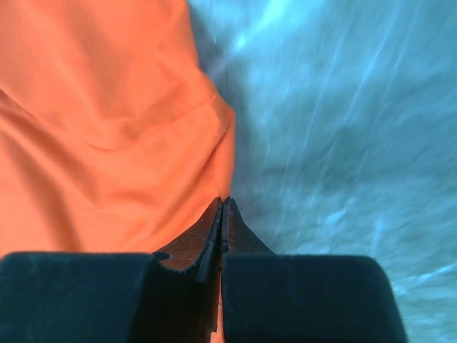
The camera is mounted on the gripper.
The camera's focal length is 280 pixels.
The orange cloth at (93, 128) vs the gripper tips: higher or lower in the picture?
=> higher
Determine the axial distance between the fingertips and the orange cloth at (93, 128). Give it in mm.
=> 41
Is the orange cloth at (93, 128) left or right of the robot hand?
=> left
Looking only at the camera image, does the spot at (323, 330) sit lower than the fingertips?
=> yes
